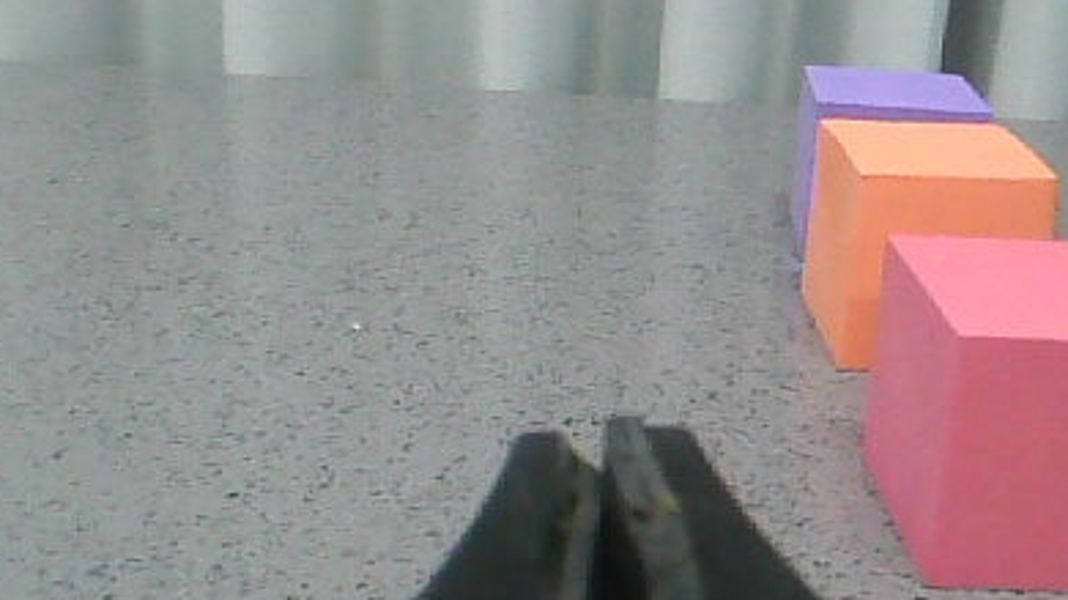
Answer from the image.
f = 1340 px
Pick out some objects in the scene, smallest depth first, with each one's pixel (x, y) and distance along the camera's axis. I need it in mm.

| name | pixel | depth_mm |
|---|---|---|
| orange block | [877, 182] | 379 |
| purple block | [828, 91] | 482 |

